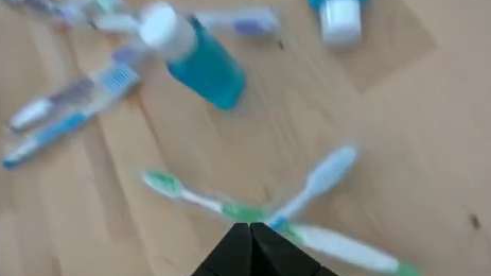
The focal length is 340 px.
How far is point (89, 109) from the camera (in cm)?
30.3
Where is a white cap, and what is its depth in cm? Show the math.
Location: (342, 10)
Opposite edges: (321, 20), (360, 18)
Span in pixels = sqrt((360 - 321)^2 + (20 - 18)^2) = 39 px
True span: about 2.2 cm
Distance from the camera = focal length * true span / span in pixels = 340 * 2.2 / 39 = 19.2 cm
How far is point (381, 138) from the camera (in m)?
0.199
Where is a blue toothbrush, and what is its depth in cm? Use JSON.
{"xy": [120, 78], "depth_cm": 27.9}
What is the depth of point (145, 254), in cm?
26.4
